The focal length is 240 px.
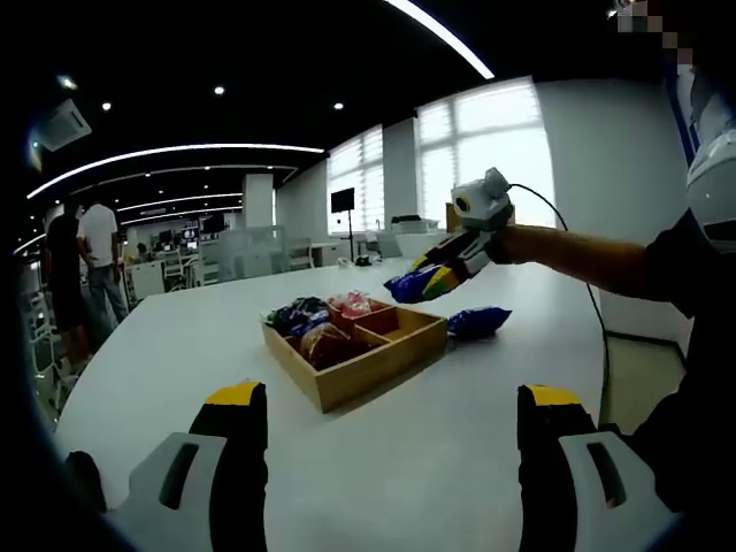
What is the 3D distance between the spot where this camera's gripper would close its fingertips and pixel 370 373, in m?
0.132

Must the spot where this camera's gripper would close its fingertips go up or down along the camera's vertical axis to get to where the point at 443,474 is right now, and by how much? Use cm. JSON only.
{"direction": "down", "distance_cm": 9.7}

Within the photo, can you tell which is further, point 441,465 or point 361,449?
point 361,449

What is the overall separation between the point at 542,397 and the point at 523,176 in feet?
8.701

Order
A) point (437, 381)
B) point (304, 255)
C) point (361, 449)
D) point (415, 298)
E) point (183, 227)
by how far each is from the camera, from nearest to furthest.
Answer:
point (361, 449) → point (437, 381) → point (415, 298) → point (304, 255) → point (183, 227)

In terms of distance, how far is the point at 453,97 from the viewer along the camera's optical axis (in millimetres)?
2417

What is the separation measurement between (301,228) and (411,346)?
19.622 ft

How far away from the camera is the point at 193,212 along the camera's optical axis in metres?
4.863

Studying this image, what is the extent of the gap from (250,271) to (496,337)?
1.319 metres

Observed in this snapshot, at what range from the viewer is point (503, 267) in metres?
1.050

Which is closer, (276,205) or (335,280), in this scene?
(335,280)

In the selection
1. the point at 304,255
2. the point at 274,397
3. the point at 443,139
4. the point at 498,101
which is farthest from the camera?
the point at 304,255

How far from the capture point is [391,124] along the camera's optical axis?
10.446 feet

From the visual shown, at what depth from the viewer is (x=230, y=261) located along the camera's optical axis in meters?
1.192

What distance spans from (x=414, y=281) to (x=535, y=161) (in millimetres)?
2496

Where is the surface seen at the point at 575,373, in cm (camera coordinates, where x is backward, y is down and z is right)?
(-22.0, 12.4, 24.1)

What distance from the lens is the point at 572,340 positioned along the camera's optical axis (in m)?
0.302

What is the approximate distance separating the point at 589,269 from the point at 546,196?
2.236 meters

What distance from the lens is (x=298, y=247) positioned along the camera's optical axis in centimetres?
322.1

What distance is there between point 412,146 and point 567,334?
128.57 inches

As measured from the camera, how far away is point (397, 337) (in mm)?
375

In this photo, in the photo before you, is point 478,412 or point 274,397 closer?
point 478,412

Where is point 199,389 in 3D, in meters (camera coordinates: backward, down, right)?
(-0.209, 0.142, -0.236)

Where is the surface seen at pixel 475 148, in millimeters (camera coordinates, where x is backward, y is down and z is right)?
(-2410, -1489, 1032)

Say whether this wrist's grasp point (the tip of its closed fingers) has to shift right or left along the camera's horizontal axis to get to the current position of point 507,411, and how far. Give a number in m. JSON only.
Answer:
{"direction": "right", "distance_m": 0.122}

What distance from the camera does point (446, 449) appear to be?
0.517 feet

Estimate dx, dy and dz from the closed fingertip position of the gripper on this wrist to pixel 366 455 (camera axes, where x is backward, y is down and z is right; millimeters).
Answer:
(-31, 95, -14)
